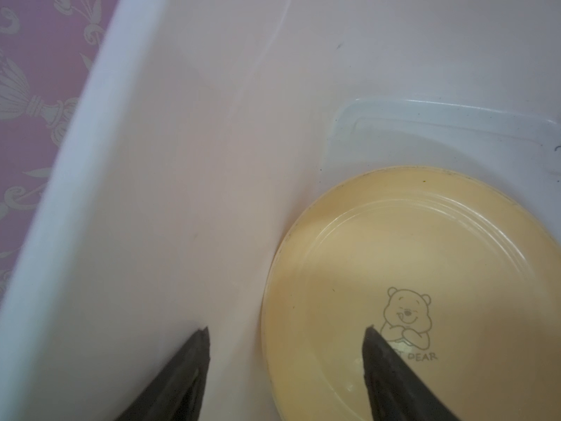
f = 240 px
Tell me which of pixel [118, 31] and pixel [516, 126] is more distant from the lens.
Pixel [516, 126].
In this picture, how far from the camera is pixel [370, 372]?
~3.4 inches.
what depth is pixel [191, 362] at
~3.2 inches.
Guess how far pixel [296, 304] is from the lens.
~7.3 inches.
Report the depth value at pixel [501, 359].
~5.9 inches.
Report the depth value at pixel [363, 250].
~7.5 inches.
